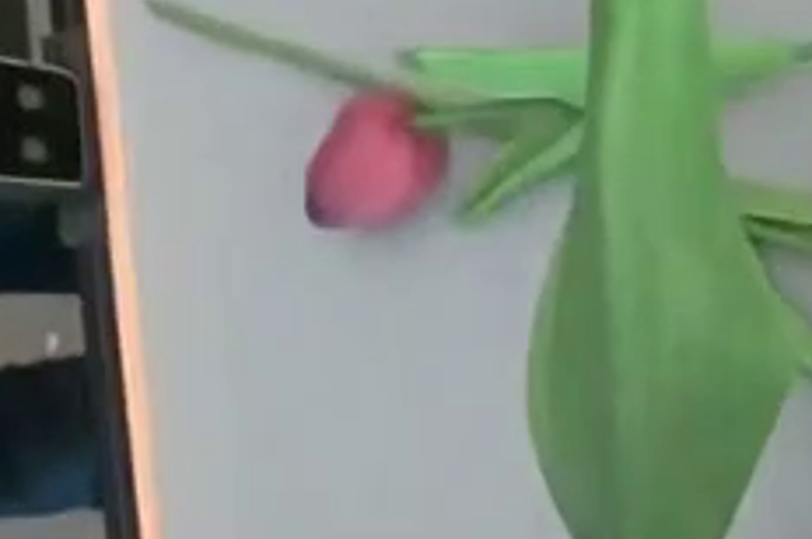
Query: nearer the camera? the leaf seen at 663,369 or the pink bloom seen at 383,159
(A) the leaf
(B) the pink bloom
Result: A
